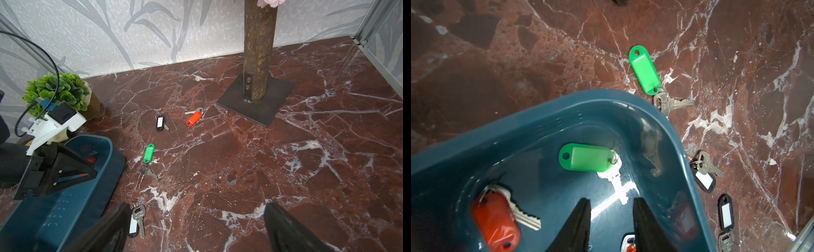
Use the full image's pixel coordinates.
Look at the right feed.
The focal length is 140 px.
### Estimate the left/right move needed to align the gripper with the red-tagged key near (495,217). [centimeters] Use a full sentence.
The horizontal offset in the image from the tool tip to the red-tagged key near (495,217) is 8.8 centimeters left.

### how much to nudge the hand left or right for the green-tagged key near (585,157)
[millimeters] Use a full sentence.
The arm's lateral step to align the jaws with the green-tagged key near (585,157) is 23 millimeters left.

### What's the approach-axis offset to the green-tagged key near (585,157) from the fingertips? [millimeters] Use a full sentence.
The approach-axis offset between the TCP and the green-tagged key near (585,157) is 36 millimeters.

